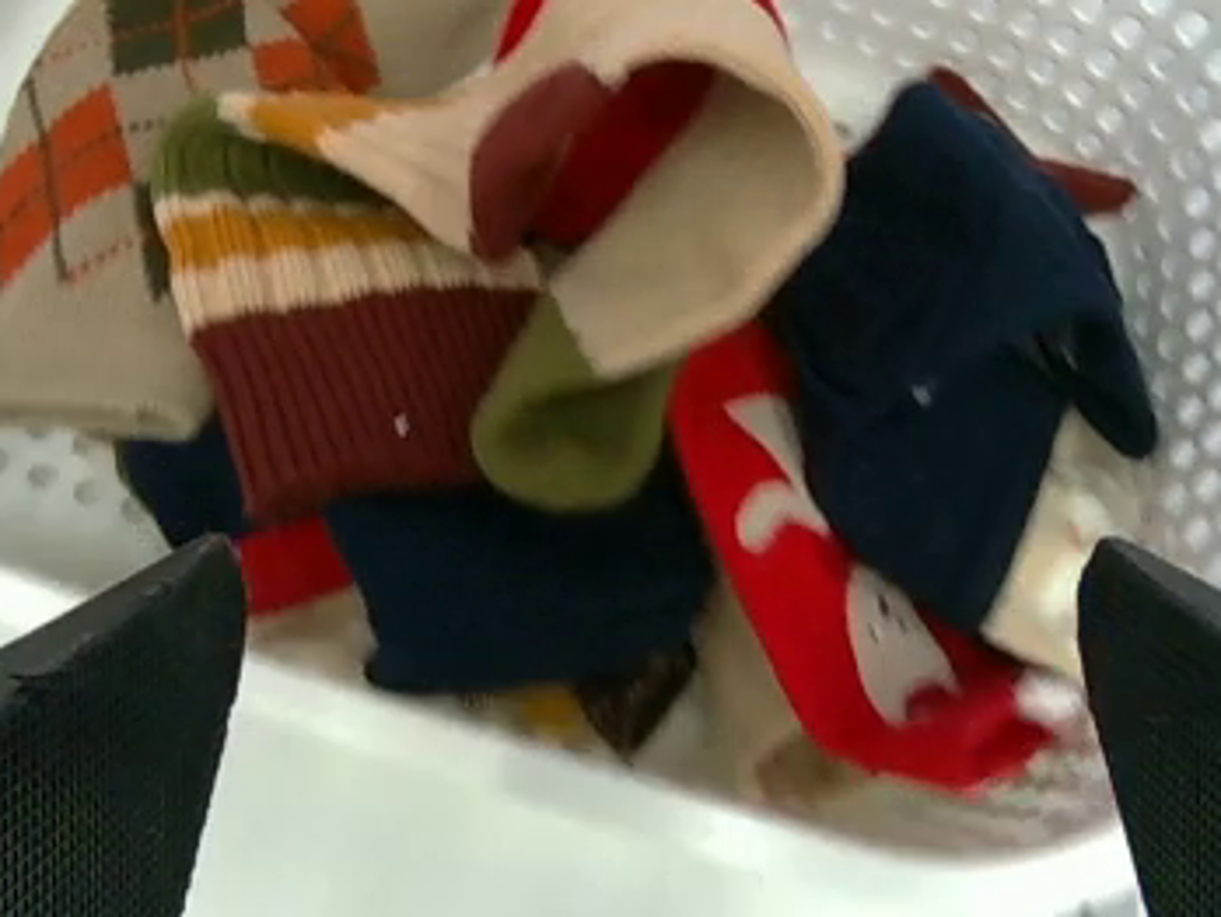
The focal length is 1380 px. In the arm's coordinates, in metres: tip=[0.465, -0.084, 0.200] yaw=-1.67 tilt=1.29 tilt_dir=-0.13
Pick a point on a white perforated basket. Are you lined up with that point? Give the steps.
White perforated basket: at (1215, 99)
Where the gripper would land, going straight down: (606, 748)
Offset right in the picture ≈ 0.143 m
Offset up in the picture ≈ 0.157 m
Picture right, in the arm's axes = (cos(yaw), sin(yaw)) = (cos(-1.67), sin(-1.67)) = (-0.099, -0.995)
Picture up, in the arm's axes = (-sin(yaw), cos(yaw)) = (0.995, -0.099)
Move = offset right × picture right + offset up × picture up = 0.143 × (-0.099, -0.995) + 0.157 × (0.995, -0.099) = (0.142, -0.158) m
Target = tip + move = (0.465, -0.084) + (0.142, -0.158) = (0.607, -0.242) m
Distance to move = √(0.142² + (-0.158)²) = 0.212 m
Lined up (within 0.02 m)? 0.212 ≥ 0.02, so no
